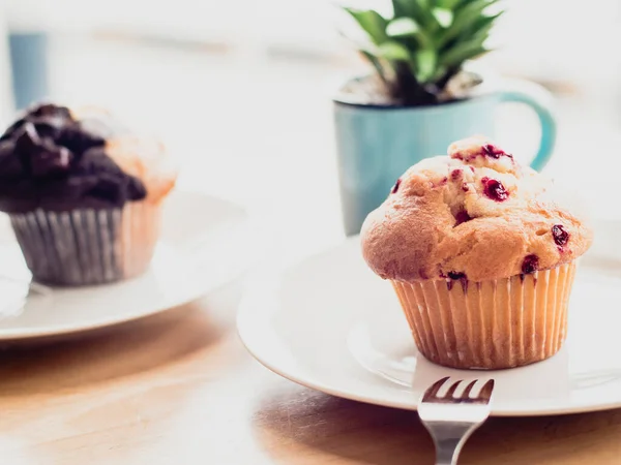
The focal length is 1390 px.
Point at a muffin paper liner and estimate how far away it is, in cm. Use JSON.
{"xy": [490, 318], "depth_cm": 54.7}
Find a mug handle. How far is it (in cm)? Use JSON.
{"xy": [541, 111], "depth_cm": 69.7}
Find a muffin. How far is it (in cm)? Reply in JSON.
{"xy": [478, 256], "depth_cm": 53.1}
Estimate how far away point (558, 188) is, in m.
0.555
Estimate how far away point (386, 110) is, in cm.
66.9
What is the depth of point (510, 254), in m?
0.530
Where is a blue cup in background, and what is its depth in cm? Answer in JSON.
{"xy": [417, 141], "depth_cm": 67.1}
